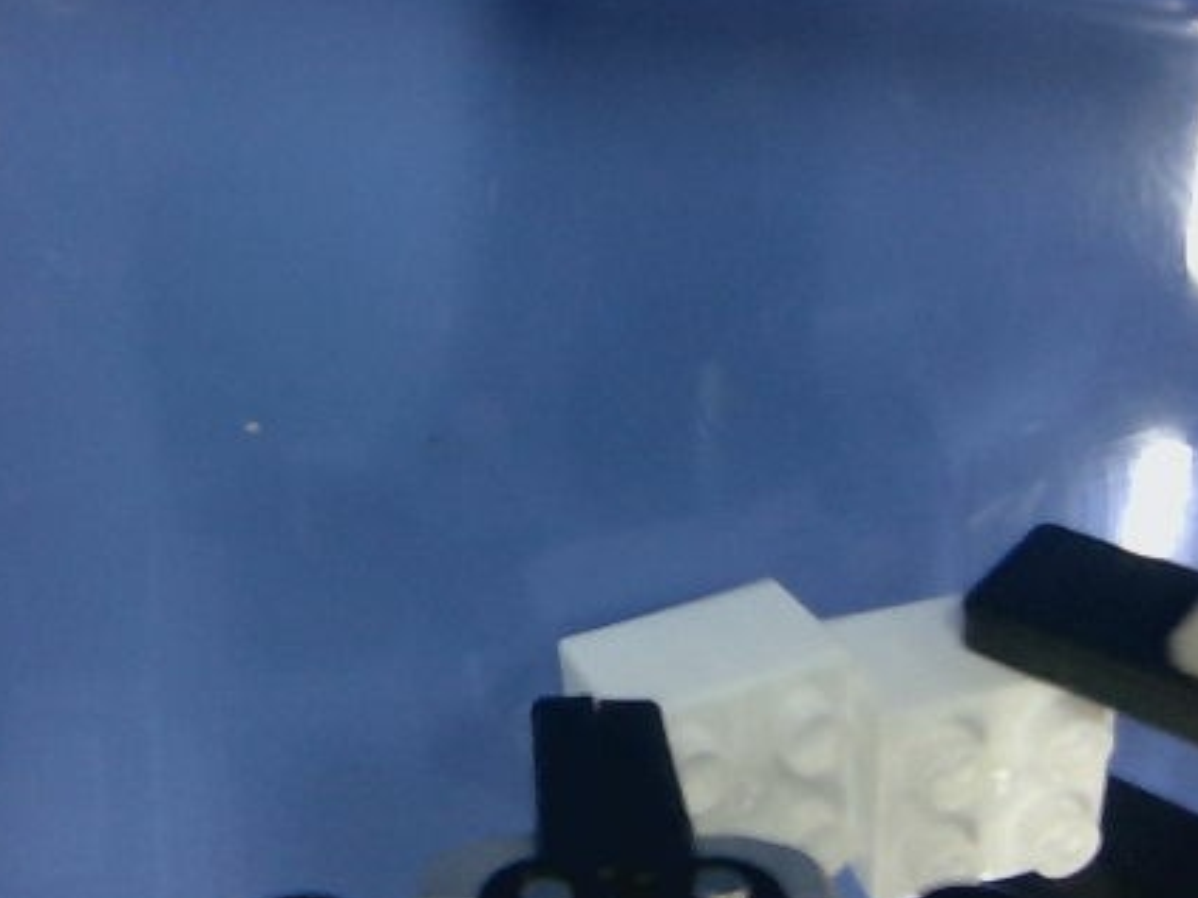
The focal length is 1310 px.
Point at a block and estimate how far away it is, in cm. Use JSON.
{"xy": [746, 672], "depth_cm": 15.8}
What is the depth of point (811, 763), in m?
0.158
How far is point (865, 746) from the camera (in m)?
0.157
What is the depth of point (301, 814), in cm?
17.1
